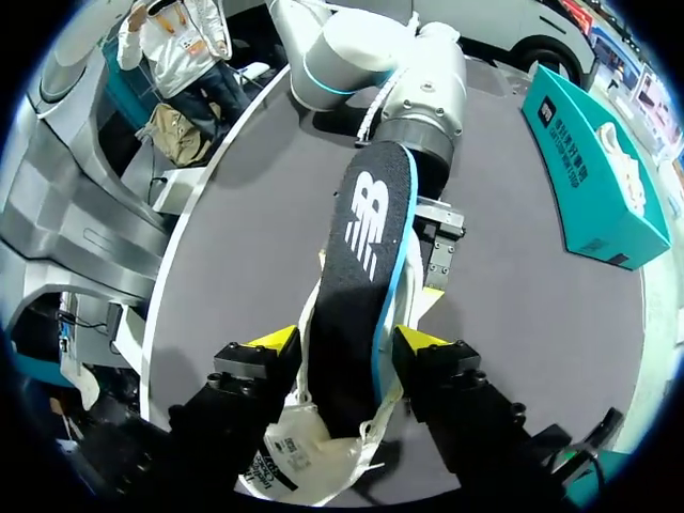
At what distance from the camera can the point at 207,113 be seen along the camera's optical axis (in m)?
0.982

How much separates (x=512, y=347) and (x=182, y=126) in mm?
1938

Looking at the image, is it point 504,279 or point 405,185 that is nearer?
point 405,185

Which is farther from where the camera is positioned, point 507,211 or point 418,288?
point 507,211

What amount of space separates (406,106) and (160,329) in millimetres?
469

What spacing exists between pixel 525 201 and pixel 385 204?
286 millimetres

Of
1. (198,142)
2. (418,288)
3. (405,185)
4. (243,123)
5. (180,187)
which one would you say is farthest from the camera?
(198,142)

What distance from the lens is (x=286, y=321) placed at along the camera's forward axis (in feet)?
0.802

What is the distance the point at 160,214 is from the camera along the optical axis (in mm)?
689

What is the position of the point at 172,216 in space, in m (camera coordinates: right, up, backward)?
(-0.653, 0.111, -0.660)

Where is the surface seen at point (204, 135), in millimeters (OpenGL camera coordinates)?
(-894, 697, -1093)

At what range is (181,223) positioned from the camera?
1.118ft

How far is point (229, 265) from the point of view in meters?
0.283

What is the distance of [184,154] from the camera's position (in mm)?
1189

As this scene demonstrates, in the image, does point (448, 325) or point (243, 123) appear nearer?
point (448, 325)

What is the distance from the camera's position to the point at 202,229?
12.46 inches

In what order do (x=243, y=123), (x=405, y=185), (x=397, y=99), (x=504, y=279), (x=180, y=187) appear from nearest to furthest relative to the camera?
(x=405, y=185)
(x=397, y=99)
(x=504, y=279)
(x=243, y=123)
(x=180, y=187)

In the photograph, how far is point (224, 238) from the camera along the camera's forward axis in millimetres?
300

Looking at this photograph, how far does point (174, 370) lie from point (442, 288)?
1.265ft

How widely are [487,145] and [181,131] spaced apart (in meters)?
1.783

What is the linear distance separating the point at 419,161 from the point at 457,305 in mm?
164

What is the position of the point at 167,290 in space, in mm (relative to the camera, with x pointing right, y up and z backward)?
(-301, -74, -286)

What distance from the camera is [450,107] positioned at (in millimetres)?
186
